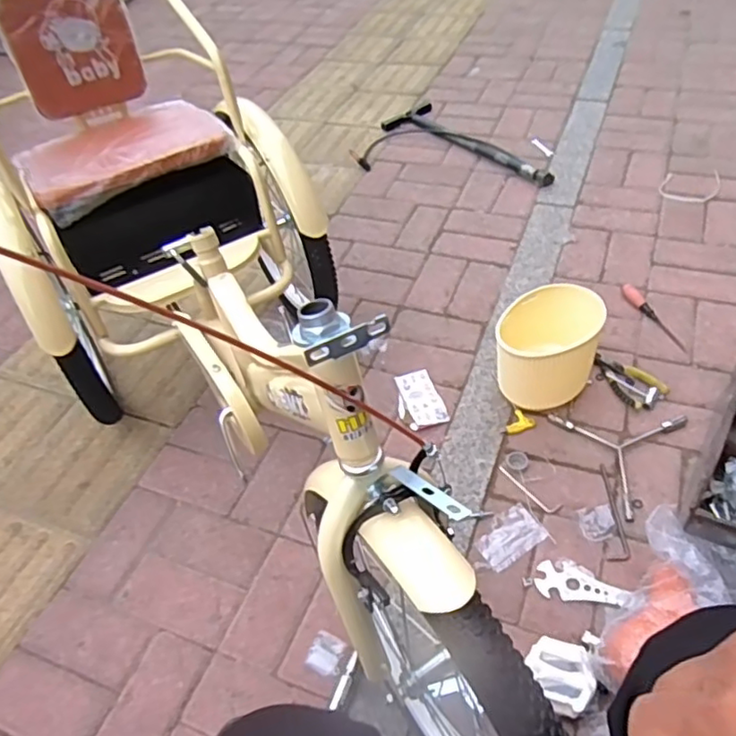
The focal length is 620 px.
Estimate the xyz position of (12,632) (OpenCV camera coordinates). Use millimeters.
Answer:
(-539, 402, 943)

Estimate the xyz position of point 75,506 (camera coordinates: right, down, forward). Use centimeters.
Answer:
(-50.7, 24.0, 107.5)

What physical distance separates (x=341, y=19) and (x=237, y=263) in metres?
1.791

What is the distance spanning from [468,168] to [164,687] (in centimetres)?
137.8

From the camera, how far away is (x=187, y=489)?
109.8cm

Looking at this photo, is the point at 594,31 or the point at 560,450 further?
the point at 594,31

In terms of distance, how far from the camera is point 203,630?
3.043ft

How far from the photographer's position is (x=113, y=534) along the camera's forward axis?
1043mm

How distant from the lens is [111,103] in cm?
102.4

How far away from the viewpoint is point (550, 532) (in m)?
0.987

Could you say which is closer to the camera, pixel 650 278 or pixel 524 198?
pixel 650 278

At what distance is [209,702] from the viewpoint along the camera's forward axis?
0.855m

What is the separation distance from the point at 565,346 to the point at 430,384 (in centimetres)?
26.0

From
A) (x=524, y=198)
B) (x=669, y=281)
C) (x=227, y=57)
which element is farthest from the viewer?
(x=227, y=57)

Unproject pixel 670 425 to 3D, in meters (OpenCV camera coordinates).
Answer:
(0.529, 0.101, 1.086)

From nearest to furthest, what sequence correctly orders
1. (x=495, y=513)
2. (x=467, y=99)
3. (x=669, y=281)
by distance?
(x=495, y=513) < (x=669, y=281) < (x=467, y=99)

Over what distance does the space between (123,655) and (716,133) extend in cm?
180.5

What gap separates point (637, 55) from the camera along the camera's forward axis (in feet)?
6.384

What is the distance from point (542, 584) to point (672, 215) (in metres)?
0.987

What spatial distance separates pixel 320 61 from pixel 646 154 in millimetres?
1158

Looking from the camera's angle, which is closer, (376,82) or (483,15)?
(376,82)

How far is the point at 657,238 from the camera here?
1424 millimetres

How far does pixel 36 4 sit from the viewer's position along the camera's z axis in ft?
2.935
